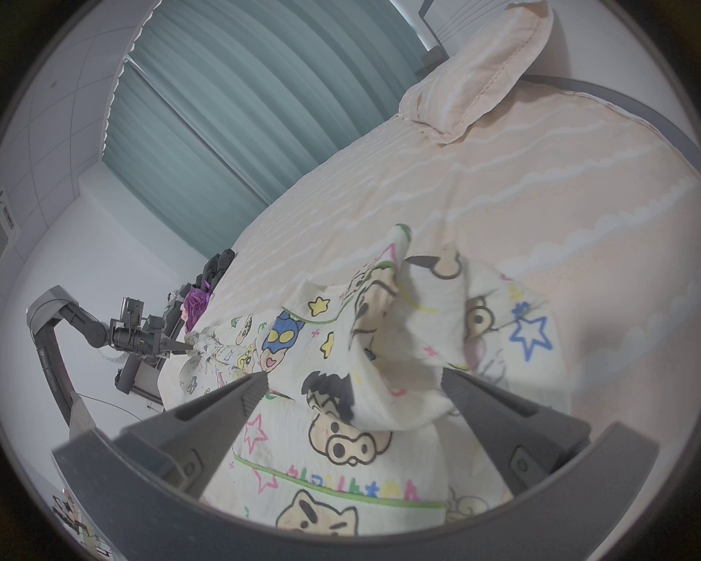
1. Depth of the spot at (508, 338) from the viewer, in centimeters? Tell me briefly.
In camera coordinates, the spot at (508, 338) has a depth of 7.6 centimeters.
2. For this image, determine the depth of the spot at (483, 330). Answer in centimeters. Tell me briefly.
Along the camera's viewing axis, the spot at (483, 330) is 8.5 centimeters out.
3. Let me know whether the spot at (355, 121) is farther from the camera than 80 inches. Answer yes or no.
No.
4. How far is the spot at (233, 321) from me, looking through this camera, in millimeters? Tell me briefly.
The depth of the spot at (233, 321) is 329 millimeters.
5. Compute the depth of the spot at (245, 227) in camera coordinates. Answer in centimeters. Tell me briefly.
The estimated depth of the spot at (245, 227) from the camera is 187.0 centimeters.
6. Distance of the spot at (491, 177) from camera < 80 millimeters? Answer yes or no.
No.
